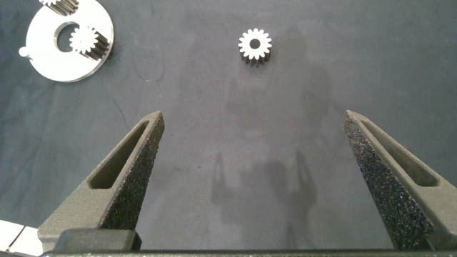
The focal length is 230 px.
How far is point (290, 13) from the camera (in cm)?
32.0
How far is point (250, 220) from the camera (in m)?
0.29
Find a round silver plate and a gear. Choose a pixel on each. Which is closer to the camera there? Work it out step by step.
Round silver plate: at (66, 67), depth ≈ 34.3 cm
Gear: at (254, 46), depth ≈ 30.5 cm
Compare the depths: 30.5 < 34.3
Answer: gear
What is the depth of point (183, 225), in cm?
30.0
